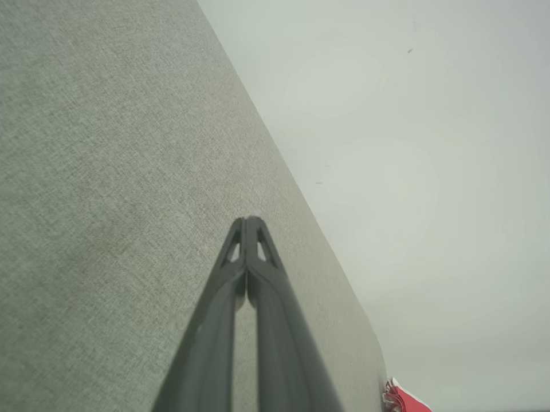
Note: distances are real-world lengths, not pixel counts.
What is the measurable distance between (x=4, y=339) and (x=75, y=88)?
0.149m

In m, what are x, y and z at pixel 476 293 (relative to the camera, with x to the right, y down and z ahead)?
(0.541, 0.236, 0.790)

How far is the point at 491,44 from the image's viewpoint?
0.514 meters

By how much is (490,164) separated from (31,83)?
75.0 cm

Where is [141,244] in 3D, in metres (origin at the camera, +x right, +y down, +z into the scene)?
(-0.086, 0.024, 0.172)

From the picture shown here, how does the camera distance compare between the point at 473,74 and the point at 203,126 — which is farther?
the point at 473,74

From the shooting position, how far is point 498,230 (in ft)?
2.263

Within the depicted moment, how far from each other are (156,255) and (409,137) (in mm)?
578

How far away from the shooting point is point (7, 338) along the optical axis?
0.099 metres

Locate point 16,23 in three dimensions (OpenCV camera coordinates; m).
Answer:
(-0.151, -0.108, 0.145)

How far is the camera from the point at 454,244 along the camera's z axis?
0.721 meters

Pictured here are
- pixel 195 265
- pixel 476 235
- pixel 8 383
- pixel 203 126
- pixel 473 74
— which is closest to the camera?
pixel 8 383

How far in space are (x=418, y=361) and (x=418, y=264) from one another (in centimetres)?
43.0

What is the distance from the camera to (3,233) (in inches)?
4.30

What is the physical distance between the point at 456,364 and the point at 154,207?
1.141 metres

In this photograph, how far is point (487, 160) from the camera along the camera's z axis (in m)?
0.613

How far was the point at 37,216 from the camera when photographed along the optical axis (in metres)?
0.123

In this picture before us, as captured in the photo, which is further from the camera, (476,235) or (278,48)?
(476,235)

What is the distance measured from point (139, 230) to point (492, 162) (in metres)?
0.699

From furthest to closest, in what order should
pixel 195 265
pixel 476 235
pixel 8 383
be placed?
pixel 476 235 → pixel 195 265 → pixel 8 383

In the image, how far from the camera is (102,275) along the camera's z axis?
0.143 meters

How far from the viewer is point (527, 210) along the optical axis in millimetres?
657
